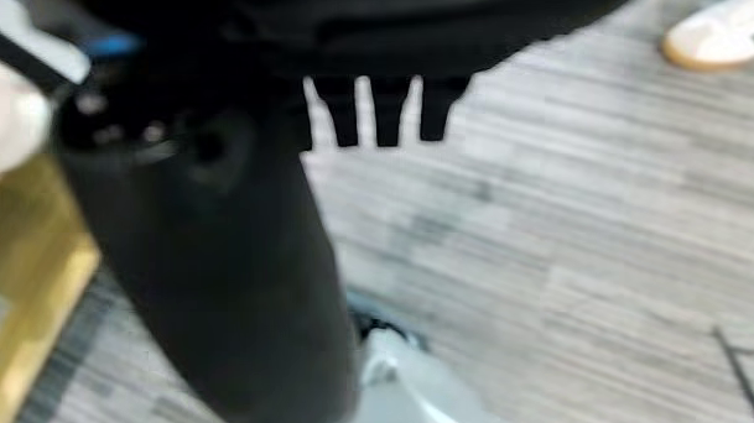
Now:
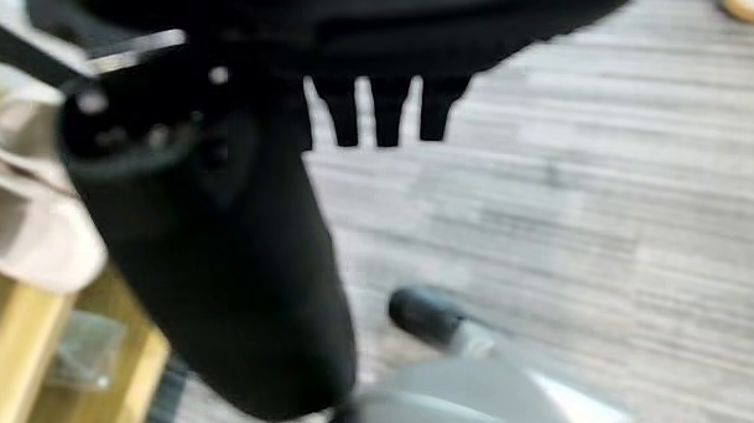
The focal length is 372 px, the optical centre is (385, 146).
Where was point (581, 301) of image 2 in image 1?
[493, 312]
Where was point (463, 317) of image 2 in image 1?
[378, 322]
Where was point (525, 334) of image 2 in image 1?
[437, 340]
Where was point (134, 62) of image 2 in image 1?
moved
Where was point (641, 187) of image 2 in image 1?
[564, 210]
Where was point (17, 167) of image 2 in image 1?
out of view
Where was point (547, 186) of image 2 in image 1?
[479, 200]
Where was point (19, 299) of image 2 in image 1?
out of view
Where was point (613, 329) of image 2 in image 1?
[518, 342]
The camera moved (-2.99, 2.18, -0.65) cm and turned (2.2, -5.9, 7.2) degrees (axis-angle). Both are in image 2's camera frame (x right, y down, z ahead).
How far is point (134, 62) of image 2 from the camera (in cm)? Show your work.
Match in image 1: it moved, so can't triangulate
Depth by eye ~ 5.5 cm
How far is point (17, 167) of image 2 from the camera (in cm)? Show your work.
Match in image 1: out of view, so can't triangulate
Depth by eye ~ 38.7 cm
